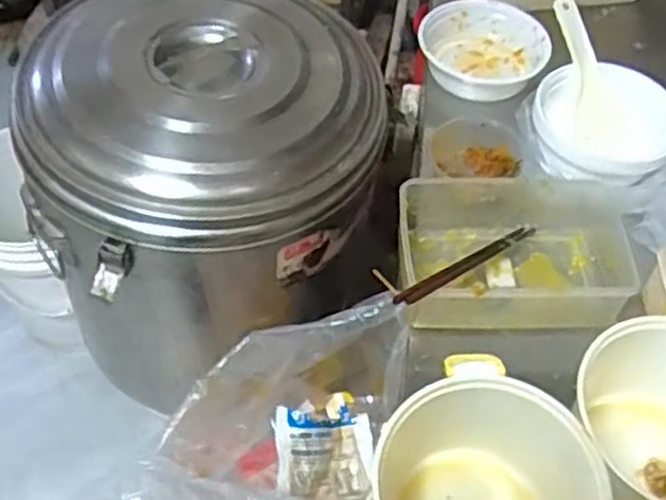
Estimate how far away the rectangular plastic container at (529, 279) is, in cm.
81.1
